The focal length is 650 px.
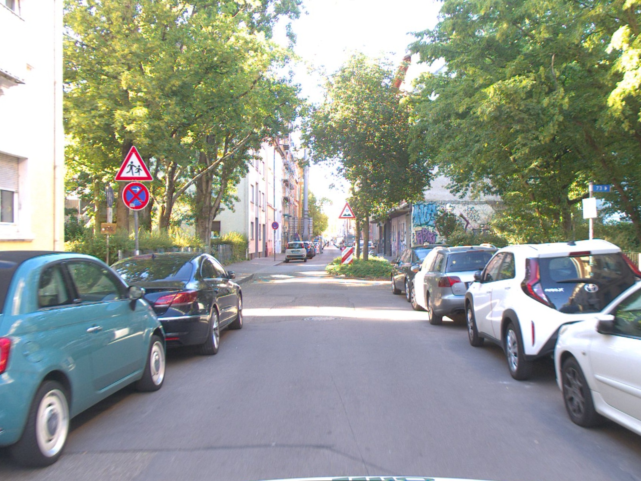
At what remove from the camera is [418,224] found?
46412 millimetres

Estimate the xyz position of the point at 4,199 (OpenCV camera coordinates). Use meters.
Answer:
(-6.31, -0.78, 13.23)

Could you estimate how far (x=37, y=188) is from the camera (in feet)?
45.3

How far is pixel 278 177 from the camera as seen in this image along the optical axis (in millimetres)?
75010

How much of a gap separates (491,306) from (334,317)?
16.1 feet

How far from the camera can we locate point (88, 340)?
538 centimetres

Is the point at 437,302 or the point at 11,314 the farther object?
the point at 437,302

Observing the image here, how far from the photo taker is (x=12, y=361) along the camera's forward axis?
4.47 metres

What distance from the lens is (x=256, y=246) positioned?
52.8 m

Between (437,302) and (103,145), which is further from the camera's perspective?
(103,145)

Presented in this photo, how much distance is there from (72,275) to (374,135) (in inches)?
927

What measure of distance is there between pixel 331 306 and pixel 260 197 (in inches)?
1671

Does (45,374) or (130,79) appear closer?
(45,374)

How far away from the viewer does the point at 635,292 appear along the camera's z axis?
4744mm

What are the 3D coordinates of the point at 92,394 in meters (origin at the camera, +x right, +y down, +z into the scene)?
(-1.86, 1.19, 5.38)

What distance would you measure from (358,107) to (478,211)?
21313 millimetres

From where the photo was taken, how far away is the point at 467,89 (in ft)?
54.6

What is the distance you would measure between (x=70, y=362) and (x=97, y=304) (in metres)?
0.80

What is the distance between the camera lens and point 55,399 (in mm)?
4808

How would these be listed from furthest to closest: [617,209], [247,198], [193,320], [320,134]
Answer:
[247,198]
[320,134]
[617,209]
[193,320]

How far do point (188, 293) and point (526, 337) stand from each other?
4.24m

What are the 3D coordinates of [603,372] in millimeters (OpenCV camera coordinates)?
(2297, 1021, 5151)

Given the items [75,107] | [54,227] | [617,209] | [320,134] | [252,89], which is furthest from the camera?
[320,134]
